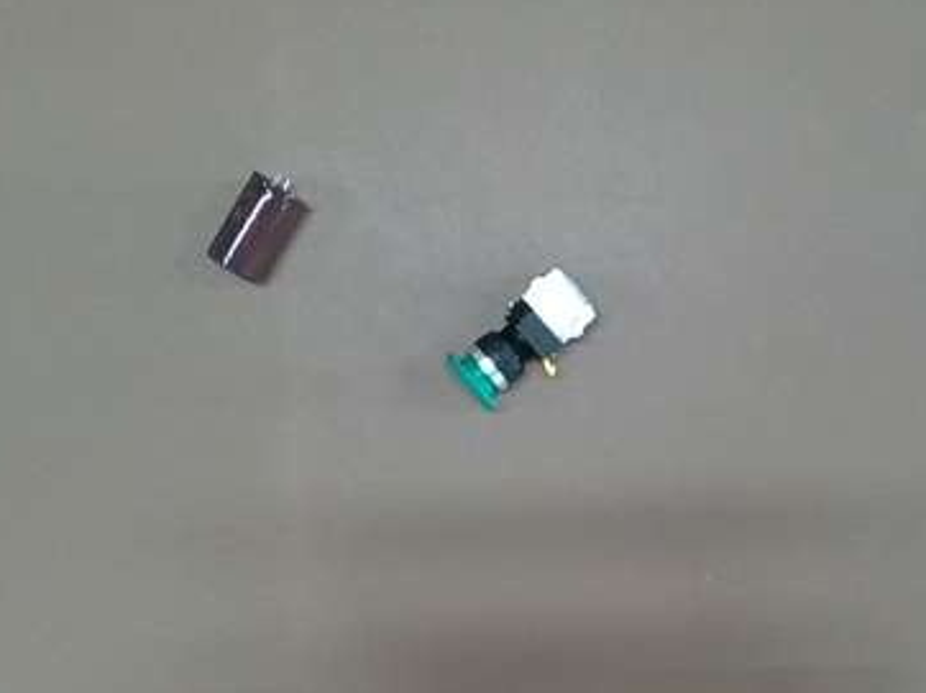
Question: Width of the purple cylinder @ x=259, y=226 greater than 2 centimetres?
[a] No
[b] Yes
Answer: b

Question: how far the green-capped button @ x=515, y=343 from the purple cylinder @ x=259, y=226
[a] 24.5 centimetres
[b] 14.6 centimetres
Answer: b

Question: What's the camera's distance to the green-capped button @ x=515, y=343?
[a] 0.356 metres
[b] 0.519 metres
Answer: b

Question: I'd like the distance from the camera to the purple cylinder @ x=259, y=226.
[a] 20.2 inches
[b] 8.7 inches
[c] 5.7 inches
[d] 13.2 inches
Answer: a

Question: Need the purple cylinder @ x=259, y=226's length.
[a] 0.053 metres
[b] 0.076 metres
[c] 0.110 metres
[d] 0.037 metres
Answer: a

